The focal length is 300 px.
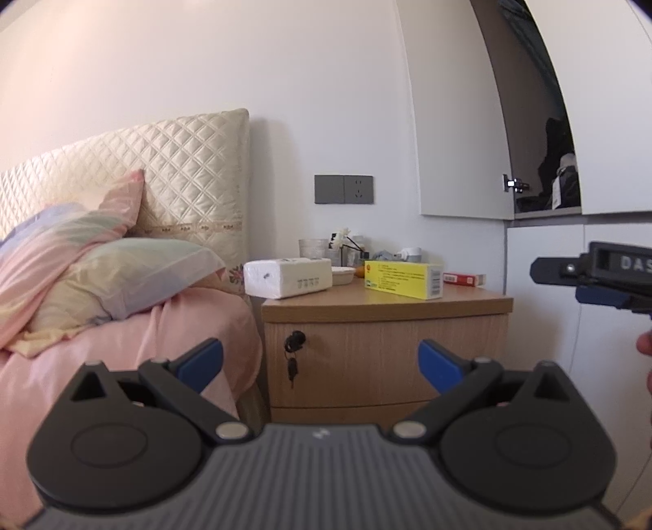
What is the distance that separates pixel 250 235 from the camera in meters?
0.87

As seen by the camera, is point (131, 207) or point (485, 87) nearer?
point (131, 207)

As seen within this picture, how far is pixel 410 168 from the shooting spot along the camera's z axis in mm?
870

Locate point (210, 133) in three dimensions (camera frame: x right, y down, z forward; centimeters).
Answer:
(-30.8, -37.3, 71.4)

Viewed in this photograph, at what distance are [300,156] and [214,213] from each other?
1.041 ft

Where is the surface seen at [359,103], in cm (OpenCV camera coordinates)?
(11.0, -53.3, 84.3)

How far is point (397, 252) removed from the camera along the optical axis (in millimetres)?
895

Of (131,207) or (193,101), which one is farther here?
(193,101)

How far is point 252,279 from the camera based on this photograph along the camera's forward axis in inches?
19.62

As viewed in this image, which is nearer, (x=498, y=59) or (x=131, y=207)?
(x=131, y=207)

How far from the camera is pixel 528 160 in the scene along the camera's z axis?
33.32 inches

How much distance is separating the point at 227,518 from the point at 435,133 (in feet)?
3.29

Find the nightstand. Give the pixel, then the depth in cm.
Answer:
[383, 303], 42.6 cm

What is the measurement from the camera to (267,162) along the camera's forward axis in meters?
0.85

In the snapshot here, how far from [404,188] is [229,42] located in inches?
31.56

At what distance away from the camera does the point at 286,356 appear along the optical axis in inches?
17.21

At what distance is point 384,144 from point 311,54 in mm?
405

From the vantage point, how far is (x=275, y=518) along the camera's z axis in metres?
0.04
